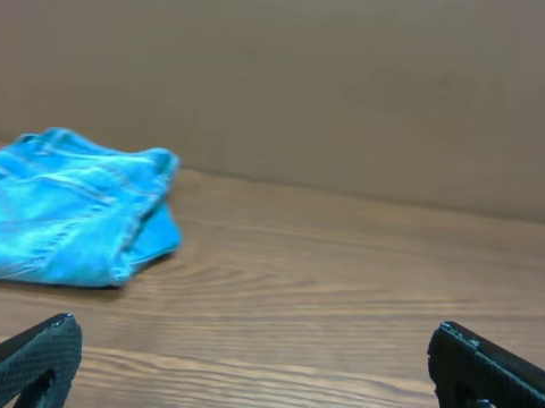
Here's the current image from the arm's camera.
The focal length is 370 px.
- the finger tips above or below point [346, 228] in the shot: below
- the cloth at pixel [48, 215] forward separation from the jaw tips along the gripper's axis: 25.0cm
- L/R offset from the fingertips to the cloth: left: 20.8cm
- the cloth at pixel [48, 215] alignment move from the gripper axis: left: 20.8cm and down: 9.8cm
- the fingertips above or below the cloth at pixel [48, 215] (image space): below
